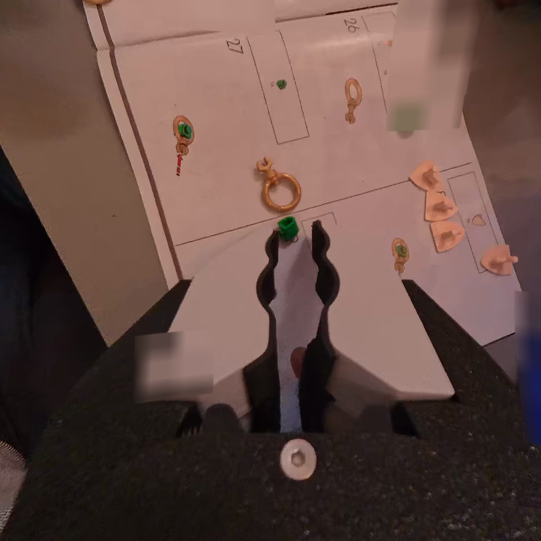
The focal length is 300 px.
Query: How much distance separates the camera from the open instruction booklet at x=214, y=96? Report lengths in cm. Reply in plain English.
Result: The depth of the open instruction booklet at x=214, y=96 is 14.6 cm.
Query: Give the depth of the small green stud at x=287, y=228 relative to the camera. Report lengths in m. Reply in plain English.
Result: From the lens, the small green stud at x=287, y=228 is about 0.140 m away.
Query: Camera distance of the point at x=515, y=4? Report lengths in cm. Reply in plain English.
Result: Measured from the camera, the point at x=515, y=4 is 15.6 cm away.
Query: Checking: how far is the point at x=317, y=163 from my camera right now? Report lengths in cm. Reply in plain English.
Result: The range from the camera to the point at x=317, y=163 is 14.9 cm.
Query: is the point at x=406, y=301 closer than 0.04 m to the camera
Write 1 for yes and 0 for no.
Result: 0
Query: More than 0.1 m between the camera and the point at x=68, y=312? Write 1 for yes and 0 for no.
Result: 1
